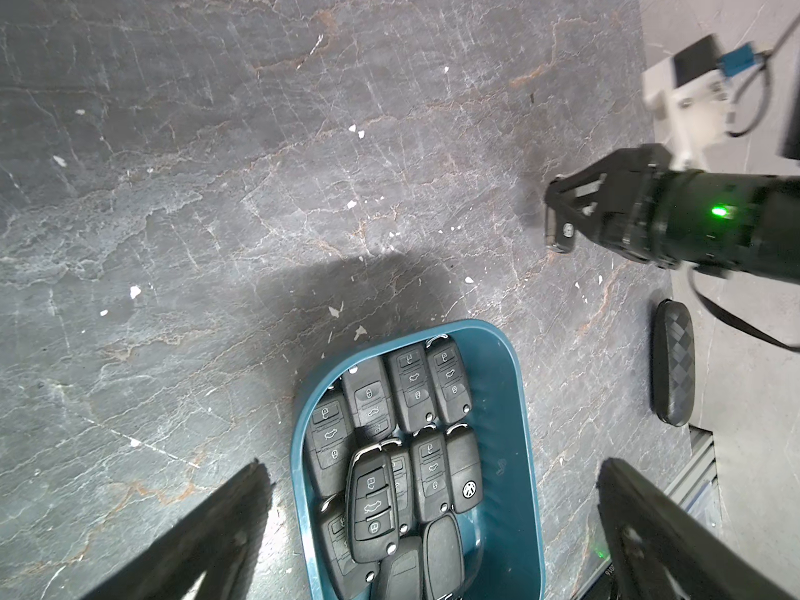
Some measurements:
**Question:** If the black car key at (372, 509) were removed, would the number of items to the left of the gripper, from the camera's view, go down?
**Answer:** yes

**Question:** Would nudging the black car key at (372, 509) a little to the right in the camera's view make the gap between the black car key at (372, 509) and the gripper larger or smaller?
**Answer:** smaller

